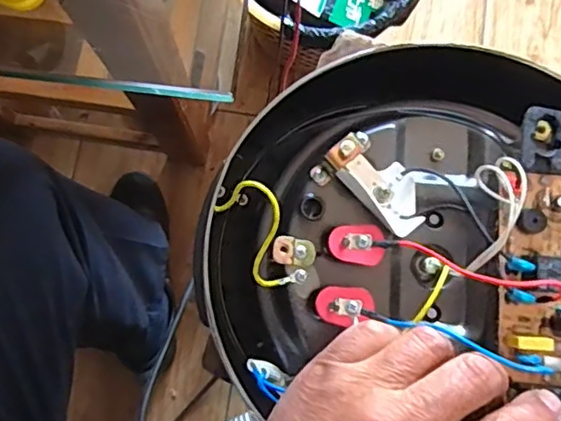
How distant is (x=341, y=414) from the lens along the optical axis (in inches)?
11.38

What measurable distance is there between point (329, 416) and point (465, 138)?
7.54 inches

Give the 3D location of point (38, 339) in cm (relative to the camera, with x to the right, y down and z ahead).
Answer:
(-17.0, 8.8, 38.9)

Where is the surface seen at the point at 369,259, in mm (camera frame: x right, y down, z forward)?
(48, 26, 347)

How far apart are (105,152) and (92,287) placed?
0.431m

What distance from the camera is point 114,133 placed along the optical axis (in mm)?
820

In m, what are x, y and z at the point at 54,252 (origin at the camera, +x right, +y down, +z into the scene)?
(-0.165, 0.030, 0.400)

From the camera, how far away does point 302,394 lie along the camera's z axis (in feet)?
1.018

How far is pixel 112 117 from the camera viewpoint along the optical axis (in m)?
0.903

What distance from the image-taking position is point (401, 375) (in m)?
0.297

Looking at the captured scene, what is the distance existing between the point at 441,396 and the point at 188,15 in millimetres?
607

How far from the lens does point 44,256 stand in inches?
15.31

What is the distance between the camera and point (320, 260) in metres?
0.360

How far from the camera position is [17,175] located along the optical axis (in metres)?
0.361

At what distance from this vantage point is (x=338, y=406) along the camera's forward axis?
0.959 ft
